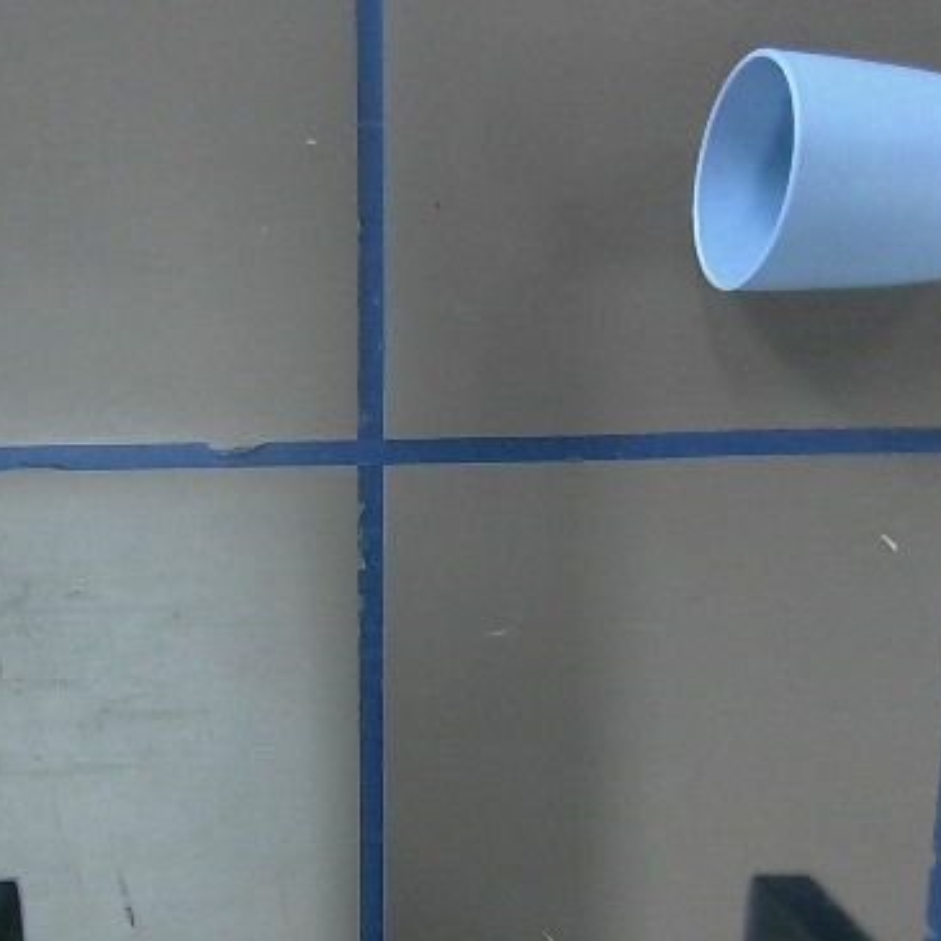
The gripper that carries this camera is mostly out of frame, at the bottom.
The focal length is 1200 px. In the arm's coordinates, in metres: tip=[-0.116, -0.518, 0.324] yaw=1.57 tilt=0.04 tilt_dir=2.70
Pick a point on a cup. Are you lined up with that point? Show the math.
Cup: pixel (849, 173)
Spot straight below the gripper: (331, 571)
Offset right in the image ≈ 0.163 m
Offset up in the image ≈ 0.135 m
Image right, in the arm's axes = (cos(yaw), sin(yaw)) = (cos(1.57), sin(1.57)) = (0.001, 1.000)
Image up, in the arm's axes = (-sin(yaw), cos(yaw)) = (-1.000, 0.001)
Move = offset right × image right + offset up × image up = 0.163 × (0.001, 1.000) + 0.135 × (-1.000, 0.001) = (-0.135, 0.163) m
Goal = tip + move = (-0.116, -0.518) + (-0.135, 0.163) = (-0.251, -0.355) m
Distance to move = √((-0.135)² + 0.163²) = 0.212 m
Lined up (within 0.02 m)? 0.212 ≥ 0.02, so no
